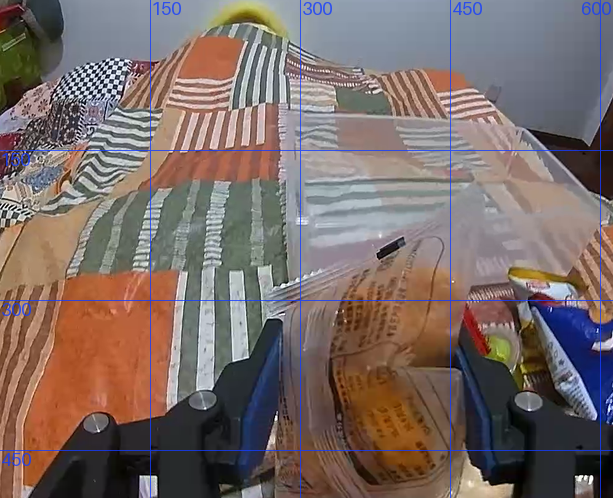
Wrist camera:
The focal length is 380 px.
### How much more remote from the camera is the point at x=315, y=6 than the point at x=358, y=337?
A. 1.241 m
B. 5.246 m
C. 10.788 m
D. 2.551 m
A

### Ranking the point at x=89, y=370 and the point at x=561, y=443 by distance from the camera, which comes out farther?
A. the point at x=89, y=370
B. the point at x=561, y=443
A

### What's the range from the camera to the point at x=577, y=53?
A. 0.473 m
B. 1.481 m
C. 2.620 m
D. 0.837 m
B

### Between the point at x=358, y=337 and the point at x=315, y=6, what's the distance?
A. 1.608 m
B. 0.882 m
A

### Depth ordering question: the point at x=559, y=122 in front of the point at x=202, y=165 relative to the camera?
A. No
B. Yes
A

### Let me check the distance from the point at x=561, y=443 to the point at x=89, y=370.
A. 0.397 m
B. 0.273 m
B

